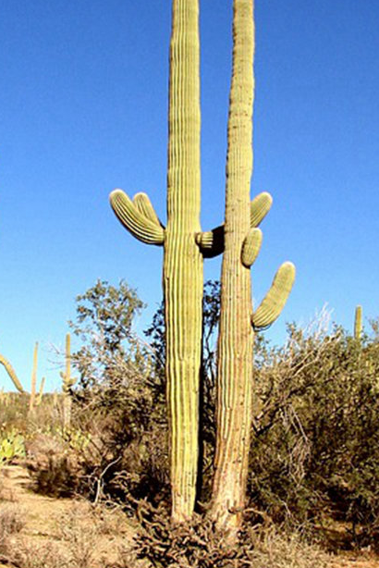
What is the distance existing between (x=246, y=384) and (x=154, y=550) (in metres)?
2.31

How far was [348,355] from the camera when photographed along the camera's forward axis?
1003 centimetres

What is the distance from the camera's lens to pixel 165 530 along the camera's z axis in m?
7.08

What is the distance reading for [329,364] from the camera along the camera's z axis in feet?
32.6

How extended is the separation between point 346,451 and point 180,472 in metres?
2.46

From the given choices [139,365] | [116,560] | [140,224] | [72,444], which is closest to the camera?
[116,560]

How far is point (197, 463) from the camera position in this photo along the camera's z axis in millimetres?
8421

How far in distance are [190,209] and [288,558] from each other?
4561 mm

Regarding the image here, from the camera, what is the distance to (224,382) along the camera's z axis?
8.32 meters

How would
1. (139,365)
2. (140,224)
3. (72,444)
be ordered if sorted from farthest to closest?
(72,444) → (139,365) → (140,224)

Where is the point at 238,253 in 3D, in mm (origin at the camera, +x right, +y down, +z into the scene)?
(609, -377, 8580)

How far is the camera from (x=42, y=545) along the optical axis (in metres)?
8.20

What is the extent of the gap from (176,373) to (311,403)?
231 centimetres

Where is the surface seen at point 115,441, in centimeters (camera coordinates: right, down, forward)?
(-120, 254, 1115)

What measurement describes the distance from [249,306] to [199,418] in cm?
154

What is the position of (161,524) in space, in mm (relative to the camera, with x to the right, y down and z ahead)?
(-293, 2484, 7106)

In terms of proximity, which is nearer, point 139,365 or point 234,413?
point 234,413

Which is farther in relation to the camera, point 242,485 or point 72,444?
point 72,444

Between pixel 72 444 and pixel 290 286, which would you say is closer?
pixel 290 286

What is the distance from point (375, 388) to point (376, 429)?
0.61 meters

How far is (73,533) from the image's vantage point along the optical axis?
7874 millimetres

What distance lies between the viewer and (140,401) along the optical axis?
10.7 metres

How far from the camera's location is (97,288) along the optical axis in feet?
43.3
